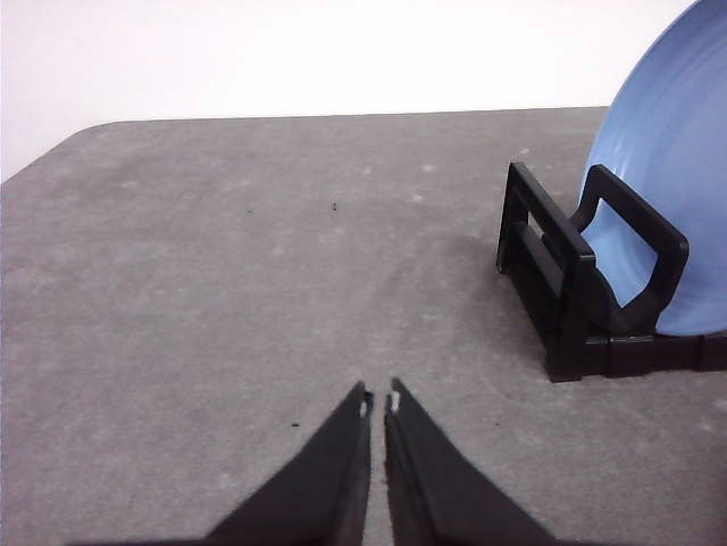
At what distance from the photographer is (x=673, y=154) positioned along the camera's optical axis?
0.33m

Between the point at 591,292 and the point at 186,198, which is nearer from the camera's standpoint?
the point at 591,292

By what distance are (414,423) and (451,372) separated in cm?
19.6

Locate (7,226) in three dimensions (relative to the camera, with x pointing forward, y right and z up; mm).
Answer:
(459, -329, 40)

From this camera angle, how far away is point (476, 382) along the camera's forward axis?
284 mm

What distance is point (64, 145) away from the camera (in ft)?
2.13

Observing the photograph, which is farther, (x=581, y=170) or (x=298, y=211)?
(x=581, y=170)

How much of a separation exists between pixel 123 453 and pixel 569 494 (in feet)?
0.69

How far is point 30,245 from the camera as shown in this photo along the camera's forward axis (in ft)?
1.41

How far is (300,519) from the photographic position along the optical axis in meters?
0.07

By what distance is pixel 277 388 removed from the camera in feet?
0.93

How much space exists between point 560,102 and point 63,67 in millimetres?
655

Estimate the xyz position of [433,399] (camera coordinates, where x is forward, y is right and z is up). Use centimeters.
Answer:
(27.5, 2.9, -6.8)

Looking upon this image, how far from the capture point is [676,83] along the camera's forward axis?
32.9cm

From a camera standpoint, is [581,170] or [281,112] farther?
[281,112]

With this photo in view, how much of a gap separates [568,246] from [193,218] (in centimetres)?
33.1

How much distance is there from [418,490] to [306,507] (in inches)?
0.67

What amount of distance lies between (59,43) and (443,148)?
20.00 inches

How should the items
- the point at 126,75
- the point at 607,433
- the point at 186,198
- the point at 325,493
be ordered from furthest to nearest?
the point at 126,75 → the point at 186,198 → the point at 607,433 → the point at 325,493

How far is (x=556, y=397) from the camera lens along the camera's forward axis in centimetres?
27.4

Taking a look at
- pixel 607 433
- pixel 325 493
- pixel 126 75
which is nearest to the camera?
pixel 325 493

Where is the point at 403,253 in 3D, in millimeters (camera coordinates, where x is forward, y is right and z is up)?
(402, 20, 15)

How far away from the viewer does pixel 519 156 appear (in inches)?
22.08
